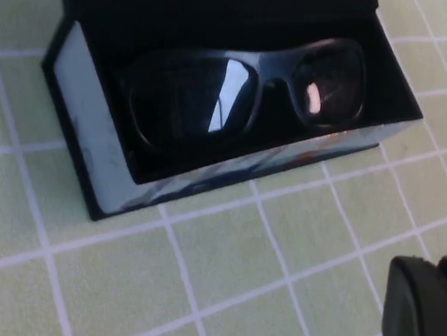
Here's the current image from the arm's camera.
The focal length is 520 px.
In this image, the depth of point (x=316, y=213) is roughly 272 mm.
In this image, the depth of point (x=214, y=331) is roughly 221 mm.
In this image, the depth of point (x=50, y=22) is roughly 237 mm.
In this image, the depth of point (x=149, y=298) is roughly 216 mm.
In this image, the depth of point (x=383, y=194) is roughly 300 mm.
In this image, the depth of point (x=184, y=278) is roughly 225 mm.
